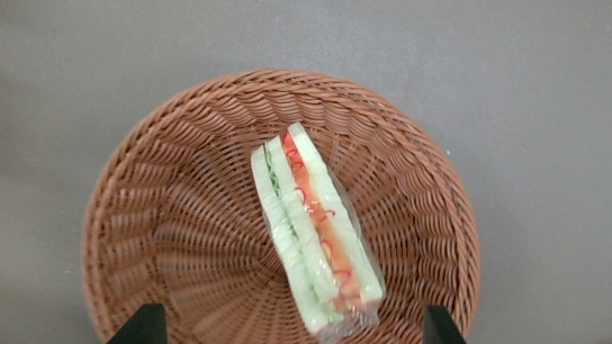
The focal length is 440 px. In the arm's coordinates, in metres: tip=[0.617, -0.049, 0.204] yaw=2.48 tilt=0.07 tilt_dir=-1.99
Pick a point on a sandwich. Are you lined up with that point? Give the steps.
Sandwich: at (317, 227)
Spot straight below the gripper: (311, 244)
Error right in the picture ≈ 0.004 m
Error up in the picture ≈ 0.008 m
Picture right, in the arm's axes = (cos(yaw), sin(yaw)) = (cos(2.48), sin(2.48)) = (-0.789, 0.614)
Picture up, in the arm's axes = (-sin(yaw), cos(yaw)) = (-0.614, -0.789)
Move = error right · picture right + error up · picture up = 0.004 · (-0.789, 0.614) + 0.008 · (-0.614, -0.789) = (-0.008, -0.004) m
Target = tip + move = (0.617, -0.049) + (-0.008, -0.004) = (0.609, -0.053) m
Length of the move = √((-0.008)² + (-0.004)²) = 0.009 m
Lined up (within 0.02 m)? 0.009 < 0.02, so yes
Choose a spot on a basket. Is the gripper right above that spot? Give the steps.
Basket: at (171, 235)
Spot straight below the gripper: (311, 244)
Error right in the picture ≈ -0.121 m
Error up in the picture ≈ -0.017 m (as if seen from straight overhead; perspective puts the point's pixel above the landing spot)
Picture right, in the arm's axes = (cos(yaw), sin(yaw)) = (cos(2.48), sin(2.48)) = (-0.789, 0.614)
Picture up, in the arm's axes = (-sin(yaw), cos(yaw)) = (-0.614, -0.789)
Move = error right · picture right + error up · picture up = -0.121 · (-0.789, 0.614) + (-0.017) · (-0.614, -0.789) = (0.106, -0.061) m
Target = tip + move = (0.617, -0.049) + (0.106, -0.061) = (0.723, -0.110) m
Length of the move = √(0.106² + (-0.061)²) = 0.122 m
Lined up (within 0.02 m)? 0.122 ≥ 0.02, so no
